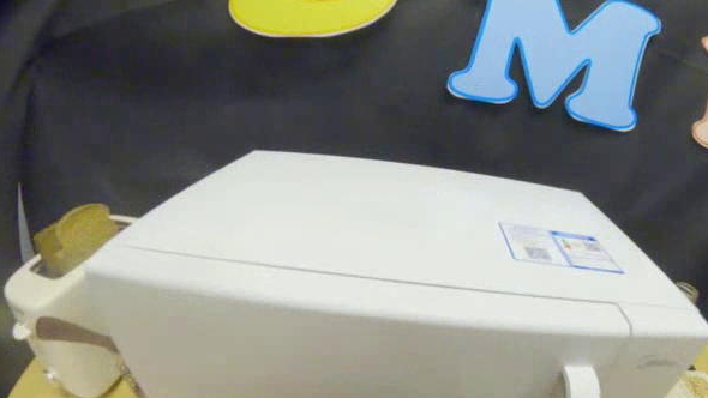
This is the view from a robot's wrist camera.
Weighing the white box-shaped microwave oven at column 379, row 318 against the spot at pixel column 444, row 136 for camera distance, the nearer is the white box-shaped microwave oven at column 379, row 318.
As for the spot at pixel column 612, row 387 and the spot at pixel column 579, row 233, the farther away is the spot at pixel column 579, row 233.
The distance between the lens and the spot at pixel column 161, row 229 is 10.8 inches.
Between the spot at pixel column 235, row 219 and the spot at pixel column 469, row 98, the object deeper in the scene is the spot at pixel column 469, row 98.
